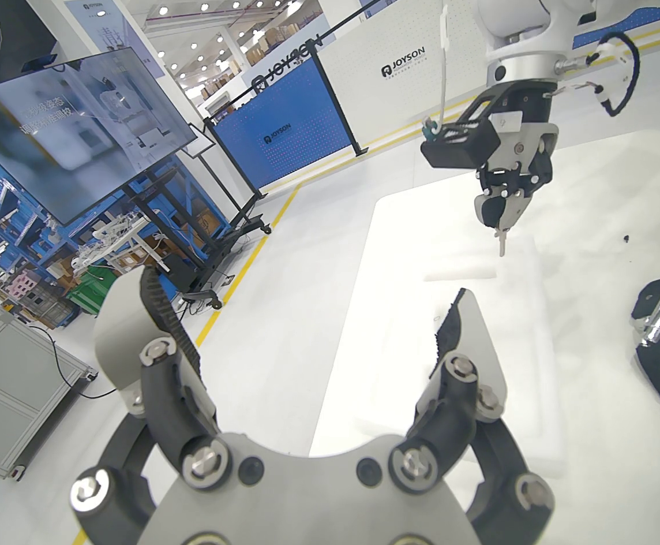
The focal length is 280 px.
### Identify the one closer to the camera: point x=45, y=243 or the key @ x=502, y=241.
The key @ x=502, y=241.

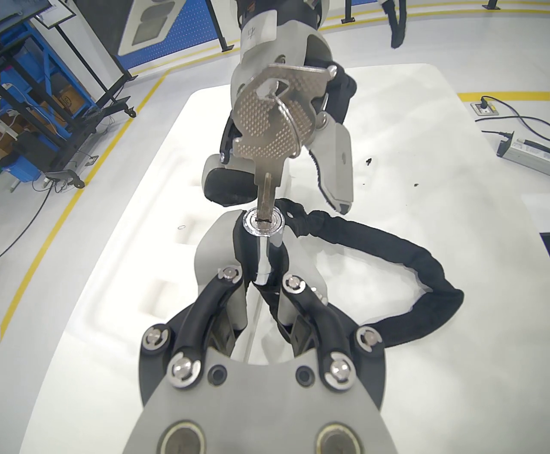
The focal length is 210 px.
### Identify the one closer to the camera: point x=421, y=201 or the silver dimpled key @ x=268, y=125.
The silver dimpled key @ x=268, y=125.

